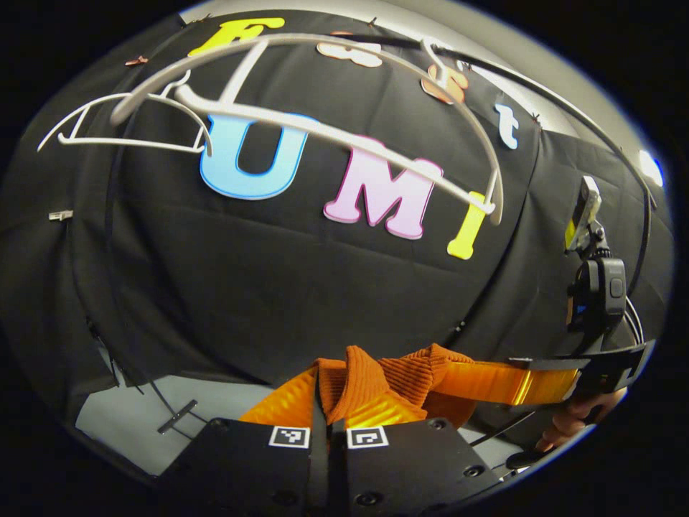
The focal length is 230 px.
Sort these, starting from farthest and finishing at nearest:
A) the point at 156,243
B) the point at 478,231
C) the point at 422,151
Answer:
1. the point at 478,231
2. the point at 422,151
3. the point at 156,243

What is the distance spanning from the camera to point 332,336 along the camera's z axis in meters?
0.824

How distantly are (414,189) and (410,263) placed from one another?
0.926 ft

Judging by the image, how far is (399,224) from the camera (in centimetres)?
70.9

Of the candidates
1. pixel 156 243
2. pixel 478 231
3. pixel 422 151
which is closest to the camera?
pixel 156 243

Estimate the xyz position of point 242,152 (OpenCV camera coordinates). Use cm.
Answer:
(-27.8, -34.0, 53.4)

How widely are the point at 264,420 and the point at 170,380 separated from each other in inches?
53.56

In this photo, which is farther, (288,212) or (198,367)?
(198,367)

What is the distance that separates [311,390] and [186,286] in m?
0.720

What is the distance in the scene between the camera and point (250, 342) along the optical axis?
0.764 m

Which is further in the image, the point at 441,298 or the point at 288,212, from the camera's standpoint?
the point at 441,298

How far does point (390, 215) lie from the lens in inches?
27.33

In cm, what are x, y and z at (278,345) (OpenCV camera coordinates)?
(-24.8, 38.0, 79.6)

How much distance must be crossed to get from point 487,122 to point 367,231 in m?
0.749

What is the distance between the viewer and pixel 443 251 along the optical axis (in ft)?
2.580

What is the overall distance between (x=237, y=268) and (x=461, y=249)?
0.798 metres

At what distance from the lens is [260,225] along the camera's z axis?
0.599 meters

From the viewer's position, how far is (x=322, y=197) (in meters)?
0.617

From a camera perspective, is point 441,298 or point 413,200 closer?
point 413,200

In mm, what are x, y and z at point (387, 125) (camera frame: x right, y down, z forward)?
(141, -474, 600)

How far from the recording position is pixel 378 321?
0.844 metres

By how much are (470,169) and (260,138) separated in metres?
0.731

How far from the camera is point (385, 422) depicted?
0.070 m
